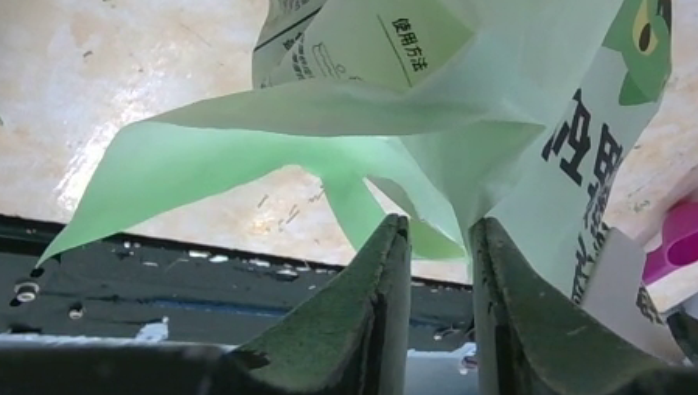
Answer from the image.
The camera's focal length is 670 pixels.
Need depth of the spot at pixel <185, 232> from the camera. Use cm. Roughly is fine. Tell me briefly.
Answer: Seen from the camera, the spot at pixel <185, 232> lies at a depth of 45 centimeters.
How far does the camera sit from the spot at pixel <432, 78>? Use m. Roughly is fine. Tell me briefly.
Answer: In camera coordinates, the spot at pixel <432, 78> has a depth of 0.14 meters.
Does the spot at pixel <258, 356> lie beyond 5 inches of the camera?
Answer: No.
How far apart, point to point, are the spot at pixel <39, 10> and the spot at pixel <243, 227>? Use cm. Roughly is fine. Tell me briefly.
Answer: Straight-line distance, the spot at pixel <39, 10> to the spot at pixel <243, 227>: 20 centimeters.
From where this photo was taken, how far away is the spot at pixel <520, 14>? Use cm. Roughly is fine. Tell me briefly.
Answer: Along the camera's viewing axis, the spot at pixel <520, 14> is 14 centimeters out.
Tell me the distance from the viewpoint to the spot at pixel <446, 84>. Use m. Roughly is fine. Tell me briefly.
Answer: Along the camera's viewing axis, the spot at pixel <446, 84> is 0.14 meters out.
